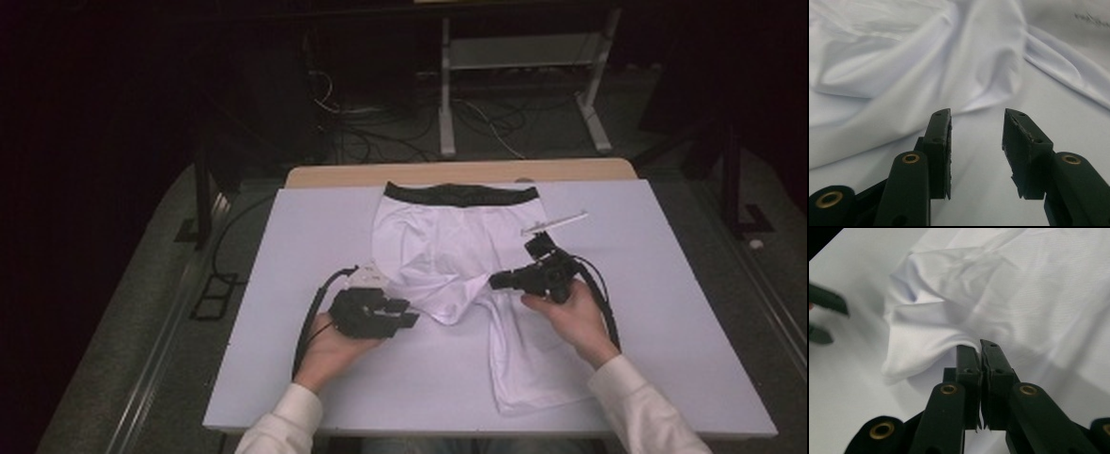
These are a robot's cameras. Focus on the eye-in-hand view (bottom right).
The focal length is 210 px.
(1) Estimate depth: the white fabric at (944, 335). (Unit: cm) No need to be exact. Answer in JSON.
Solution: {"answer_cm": 14}
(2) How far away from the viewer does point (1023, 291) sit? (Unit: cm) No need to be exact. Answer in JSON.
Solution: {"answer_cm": 18}
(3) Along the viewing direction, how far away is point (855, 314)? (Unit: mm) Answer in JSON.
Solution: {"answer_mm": 262}
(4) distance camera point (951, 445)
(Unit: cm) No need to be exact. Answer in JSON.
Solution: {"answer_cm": 4}
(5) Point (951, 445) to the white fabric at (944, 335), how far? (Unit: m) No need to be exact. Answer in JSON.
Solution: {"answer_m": 0.10}
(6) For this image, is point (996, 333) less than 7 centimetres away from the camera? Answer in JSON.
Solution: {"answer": false}
